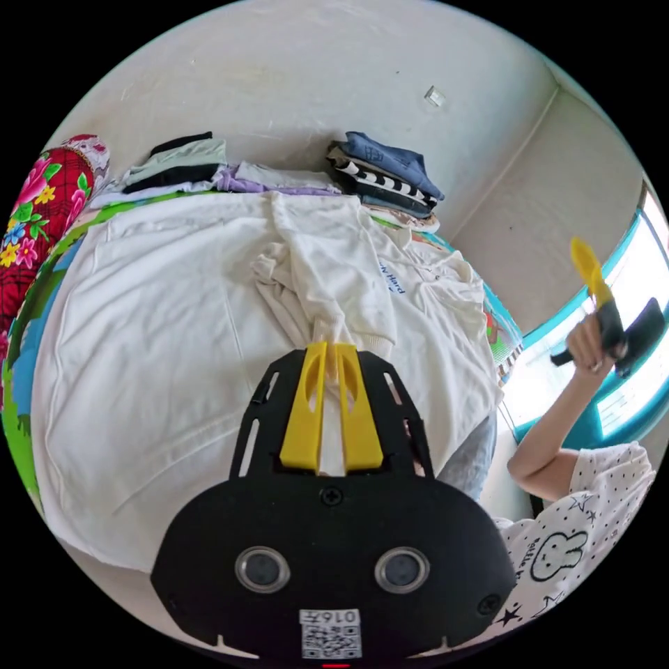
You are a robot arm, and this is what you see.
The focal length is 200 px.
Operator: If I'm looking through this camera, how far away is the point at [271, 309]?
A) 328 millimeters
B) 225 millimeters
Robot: B
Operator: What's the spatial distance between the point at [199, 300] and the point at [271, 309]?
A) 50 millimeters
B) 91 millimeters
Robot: B
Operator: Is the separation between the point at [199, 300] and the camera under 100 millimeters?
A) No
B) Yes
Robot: A
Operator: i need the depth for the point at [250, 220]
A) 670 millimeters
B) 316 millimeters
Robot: B
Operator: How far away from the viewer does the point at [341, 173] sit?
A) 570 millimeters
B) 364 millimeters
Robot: A
